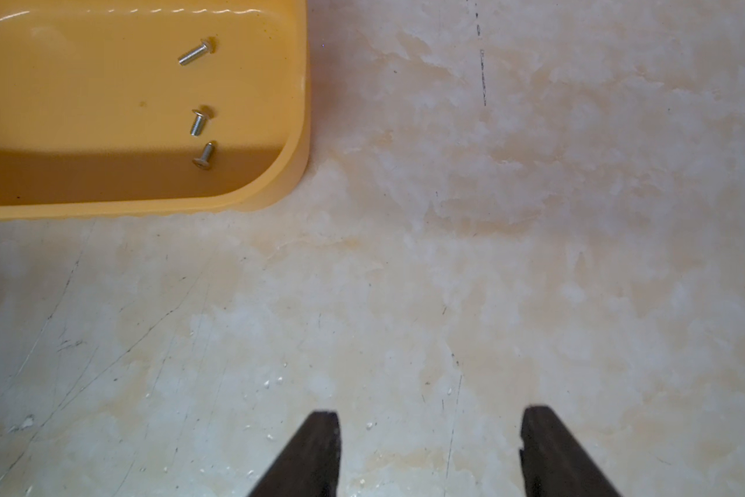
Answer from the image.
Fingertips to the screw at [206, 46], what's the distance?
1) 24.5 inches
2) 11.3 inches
2

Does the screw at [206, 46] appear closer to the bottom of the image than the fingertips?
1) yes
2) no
2

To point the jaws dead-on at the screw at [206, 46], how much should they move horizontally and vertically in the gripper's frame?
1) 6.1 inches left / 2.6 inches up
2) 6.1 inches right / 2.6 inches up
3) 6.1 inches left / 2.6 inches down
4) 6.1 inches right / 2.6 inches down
1

